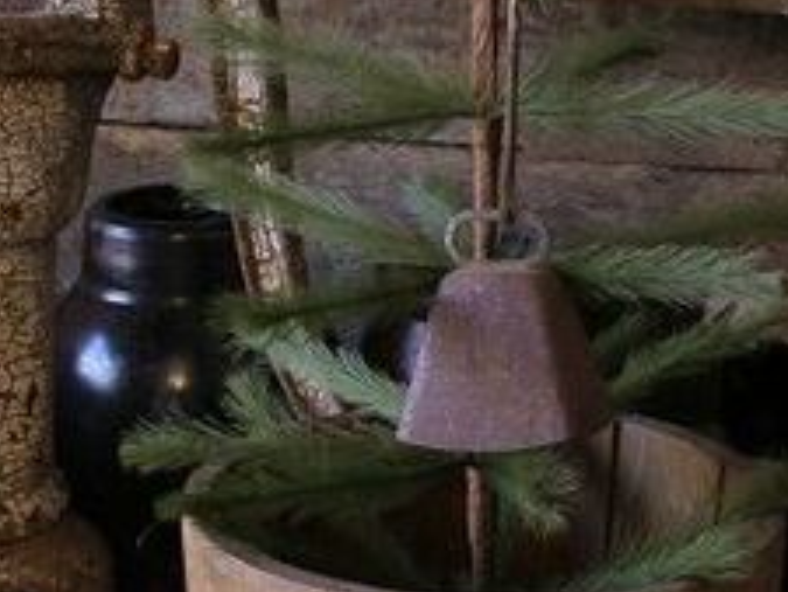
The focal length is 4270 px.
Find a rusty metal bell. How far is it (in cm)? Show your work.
Location: (502, 362)
Edges: (460, 450), (551, 267)
Span in the image = √((551 − 460)² + (450 − 267)²) = 204 px
Physical span ≈ 9.7 cm
Depth = focal length × physical span / span in the image = 4270 × 9.7 / 204 = 203.0 cm
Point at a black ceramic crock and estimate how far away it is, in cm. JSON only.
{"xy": [141, 380], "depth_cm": 252.0}
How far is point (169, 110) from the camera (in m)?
2.81
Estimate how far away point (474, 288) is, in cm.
203.9
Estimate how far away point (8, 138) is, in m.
2.30
